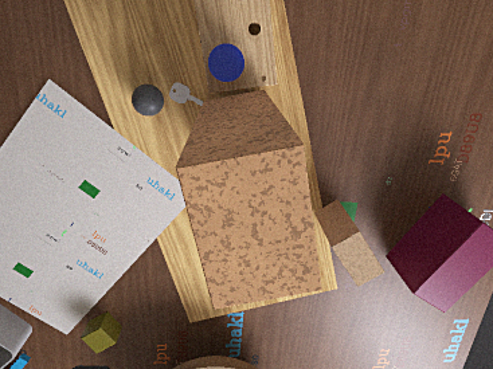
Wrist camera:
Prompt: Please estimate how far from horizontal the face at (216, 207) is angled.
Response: approx. 0 deg

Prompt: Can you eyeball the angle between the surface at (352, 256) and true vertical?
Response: approx. 90 deg

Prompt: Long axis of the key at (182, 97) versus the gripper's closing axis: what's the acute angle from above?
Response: approx. 26 deg

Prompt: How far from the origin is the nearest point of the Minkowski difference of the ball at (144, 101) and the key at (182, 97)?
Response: approx. 0.008 metres

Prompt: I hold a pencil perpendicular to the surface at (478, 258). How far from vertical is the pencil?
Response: approx. 0 deg

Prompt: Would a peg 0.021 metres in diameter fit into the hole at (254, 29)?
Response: no

